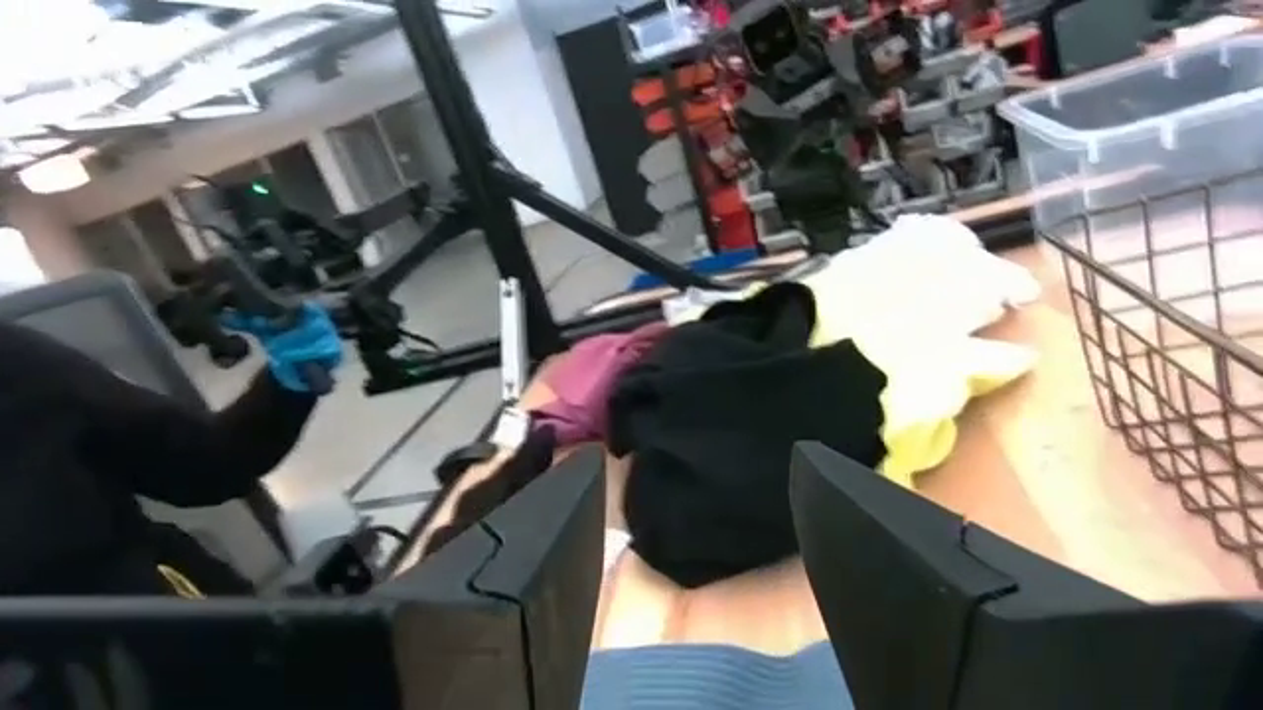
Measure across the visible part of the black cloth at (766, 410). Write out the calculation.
Physical size ~ 17.4 cm
Endpoints: (630, 533), (843, 342)
Size in the image = sqrt((843 - 630)**2 + (533 - 342)**2) = 286 px
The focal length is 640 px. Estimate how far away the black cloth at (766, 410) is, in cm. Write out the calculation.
Distance = focal length * physical size / size in the image = 640 * 17.4 / 286 = 38.9 cm
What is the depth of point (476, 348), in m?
0.869
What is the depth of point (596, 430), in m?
0.541
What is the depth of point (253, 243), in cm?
76.4
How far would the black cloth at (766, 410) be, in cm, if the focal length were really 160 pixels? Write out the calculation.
Distance = focal length * physical size / size in the image = 160 * 17.4 / 286 = 9.7 cm
